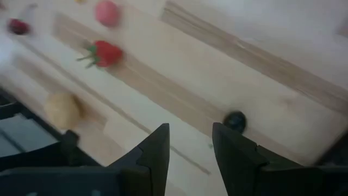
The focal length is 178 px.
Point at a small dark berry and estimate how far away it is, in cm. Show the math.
Pixel: (235, 120)
Endpoints: (226, 115), (246, 125)
Span in pixels = sqrt((246 - 226)^2 + (125 - 115)^2) = 22 px
Actual span ≈ 2.1 cm
Depth = focal length * actual span / span in pixels = 178 * 2.1 / 22 = 17.0 cm
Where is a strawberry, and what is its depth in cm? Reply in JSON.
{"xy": [104, 53], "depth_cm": 20.7}
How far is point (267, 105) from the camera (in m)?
0.179
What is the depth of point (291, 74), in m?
0.167
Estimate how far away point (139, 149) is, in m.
0.071
